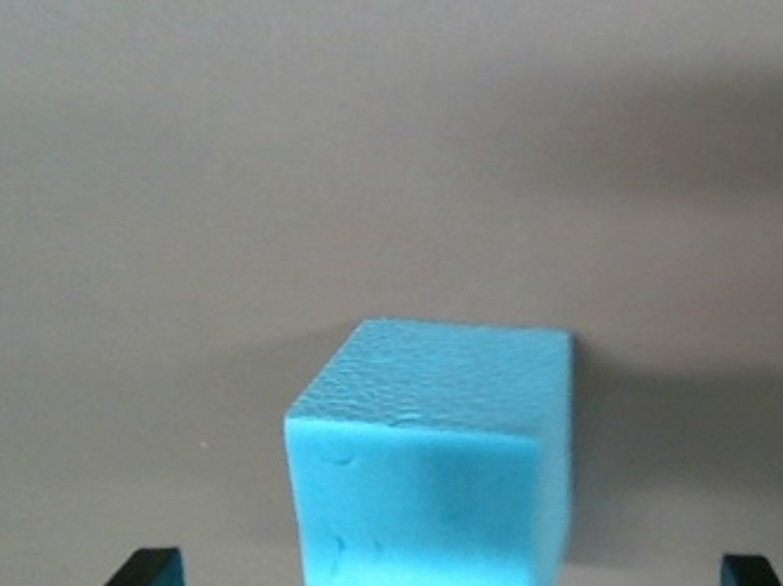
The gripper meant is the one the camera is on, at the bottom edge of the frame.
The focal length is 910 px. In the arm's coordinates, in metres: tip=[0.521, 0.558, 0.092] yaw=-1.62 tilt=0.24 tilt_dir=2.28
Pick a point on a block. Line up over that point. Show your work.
Block: at (429, 441)
Spot straight below the gripper: (504, 458)
Error right in the picture ≈ -0.017 m
Error up in the picture ≈ 0.002 m
Picture right, in the arm's axes = (cos(yaw), sin(yaw)) = (cos(-1.62), sin(-1.62)) = (-0.049, -0.999)
Picture up, in the arm's axes = (-sin(yaw), cos(yaw)) = (0.999, -0.049)
Move = error right × picture right + error up × picture up = -0.017 × (-0.049, -0.999) + 0.002 × (0.999, -0.049) = (0.003, 0.017) m
New position = tip + move = (0.521, 0.558) + (0.003, 0.017) = (0.524, 0.575) m
Length of the move = √(0.003² + 0.017²) = 0.017 m
Lined up before moving (within 0.02 m)? 0.017 < 0.02, so yes
